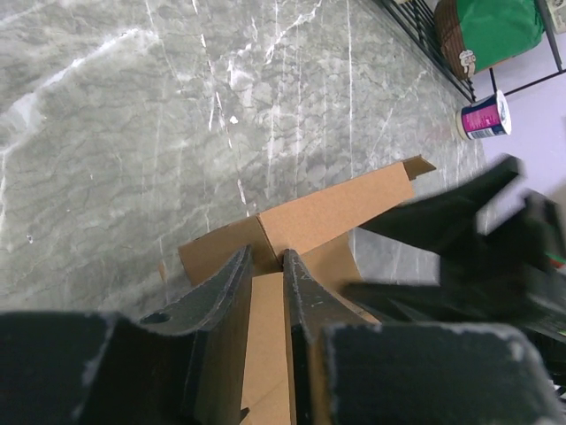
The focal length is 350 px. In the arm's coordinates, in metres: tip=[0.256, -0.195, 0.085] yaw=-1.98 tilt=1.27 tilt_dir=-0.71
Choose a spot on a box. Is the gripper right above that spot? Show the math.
Box: pixel (311, 225)
Spot straight below the gripper: (266, 256)
Gap right in the picture ≈ 0.020 m
Gap up in the picture ≈ 0.015 m
Picture right, in the arm's axes = (cos(yaw), sin(yaw)) = (cos(-1.98), sin(-1.98)) = (-0.398, -0.917)
Picture up, in the arm's axes = (-sin(yaw), cos(yaw)) = (0.917, -0.398)
Move = gap right * picture right + gap up * picture up = 0.020 * (-0.398, -0.917) + 0.015 * (0.917, -0.398) = (0.006, -0.024) m
New position = tip + move = (0.256, -0.195) + (0.006, -0.024) = (0.262, -0.219) m
Distance to move = sqrt(0.006^2 + (-0.024)^2) = 0.025 m
Lined up (within 0.02 m)? 0.025 >= 0.02, so no
